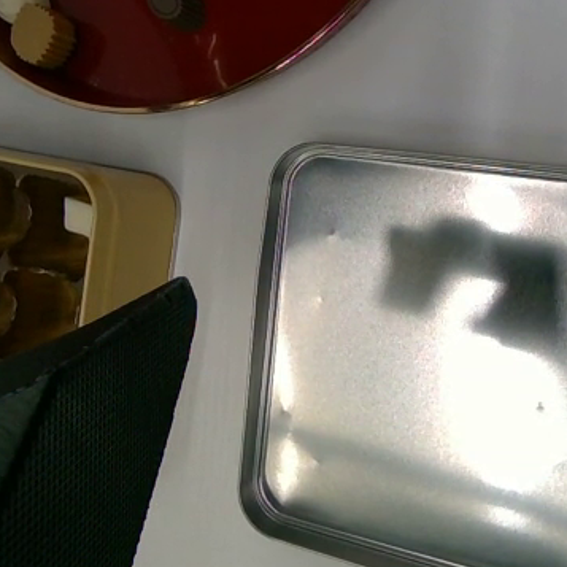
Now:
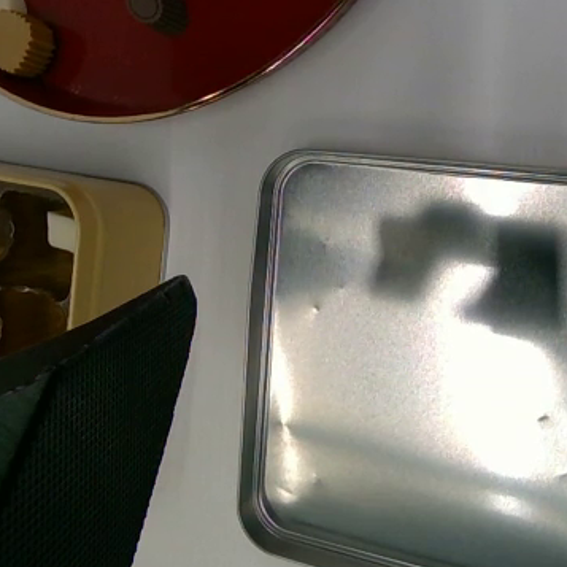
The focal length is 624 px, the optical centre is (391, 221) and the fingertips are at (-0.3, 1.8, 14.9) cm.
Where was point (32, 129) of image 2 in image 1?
[52, 118]
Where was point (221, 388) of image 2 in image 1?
[226, 375]
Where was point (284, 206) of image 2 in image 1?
[293, 198]
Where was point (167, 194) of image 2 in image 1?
[179, 184]
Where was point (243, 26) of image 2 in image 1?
[258, 24]
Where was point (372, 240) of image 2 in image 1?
[377, 232]
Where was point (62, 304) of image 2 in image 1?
[77, 285]
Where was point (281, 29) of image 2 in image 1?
[295, 27]
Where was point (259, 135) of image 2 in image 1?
[270, 128]
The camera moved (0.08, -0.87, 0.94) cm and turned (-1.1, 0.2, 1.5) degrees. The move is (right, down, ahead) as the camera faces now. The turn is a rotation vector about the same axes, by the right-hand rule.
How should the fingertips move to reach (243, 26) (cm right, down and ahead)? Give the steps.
Match in image 1: (258, 24)
Lens distortion: small
With the camera's turn undone = (258, 24) rotated by (1.1, -0.2, -1.5) degrees = (250, 14)
Shift in y = 14 - 26 = -12 px
Pixels from centre = 14 - 221 = -207 px
Depth = (focal length × move down - pixels from centre × move ahead) / shift = (624 × (-0.87) - (-207) × 0.94) / (-12) = (-542.88 - (-194.58)) / (-12) = -348.3 / (-12) = 29.0 cm
Right of the camera = (x - centre x) × depth / focal length = (243 - 391) × 29.0 / 624 = -6.9 cm
Down from the camera = (y - centre y) × depth / focal length = (26 - 221) × 29.0 / 624 = -9.1 cm
Offset = (right, down, depth) - fingertips = (-6.9, -9.1, 29.0) - (-0.3, 1.8, 14.9) = (-6.6, -10.9, 14.1) cm
Between the fingers? no
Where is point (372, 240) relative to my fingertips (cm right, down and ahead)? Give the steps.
Match in image 1: (377, 232)
Lens distortion: small
With the camera's turn undone = (377, 232) rotated by (1.1, -0.2, -1.5) degrees = (375, 220)
Shift in y = 220 - 240 = -20 px
Pixels from centre = 220 - 221 = -1 px
Depth = (focal length × move down - pixels from centre × move ahead) / shift = (624 × (-0.87) - (-1) × 0.94) / (-20) = (-542.88 - (-0.94)) / (-20) = -541.94 / (-20) = 27.1 cm
Right of the camera = (x - centre x) × depth / focal length = (372 - 391) × 27.1 / 624 = -0.8 cm
Down from the camera = (y - centre y) × depth / focal length = (240 - 221) × 27.1 / 624 = 0.8 cm
Offset = (right, down, depth) - fingertips = (-0.8, 0.8, 27.1) - (-0.3, 1.8, 14.9) = (-0.5, -1.0, 12.2) cm
Between the fingers? no
